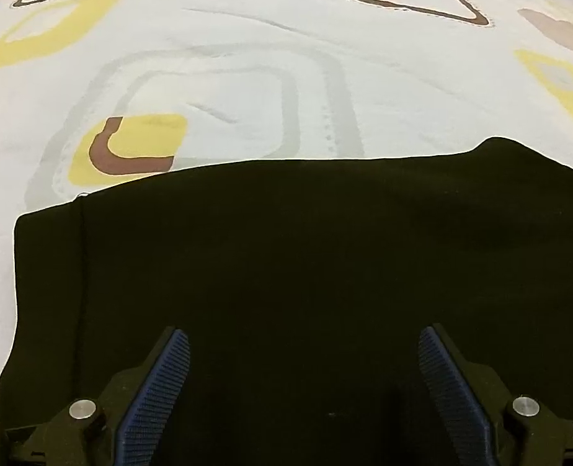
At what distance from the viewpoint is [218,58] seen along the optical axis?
0.330m

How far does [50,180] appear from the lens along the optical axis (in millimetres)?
230

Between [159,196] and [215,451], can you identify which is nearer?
[215,451]

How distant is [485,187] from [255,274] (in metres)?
0.145

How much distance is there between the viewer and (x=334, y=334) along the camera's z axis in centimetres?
14.9

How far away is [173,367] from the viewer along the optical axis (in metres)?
0.100

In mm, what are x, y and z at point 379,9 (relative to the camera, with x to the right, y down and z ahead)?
(120, -296, 432)

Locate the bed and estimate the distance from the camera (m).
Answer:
[202, 66], 0.321 m

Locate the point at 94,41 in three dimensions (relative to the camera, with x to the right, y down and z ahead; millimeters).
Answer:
(-233, -228, 374)

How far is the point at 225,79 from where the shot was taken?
0.305 metres

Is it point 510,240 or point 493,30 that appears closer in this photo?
point 510,240

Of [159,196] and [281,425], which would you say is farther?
[159,196]

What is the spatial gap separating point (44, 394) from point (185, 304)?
0.074 meters

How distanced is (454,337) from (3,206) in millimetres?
288

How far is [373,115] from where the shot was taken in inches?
10.88

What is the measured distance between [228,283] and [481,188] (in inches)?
6.01

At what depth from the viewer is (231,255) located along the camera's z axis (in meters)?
0.169

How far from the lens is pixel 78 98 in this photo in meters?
0.294
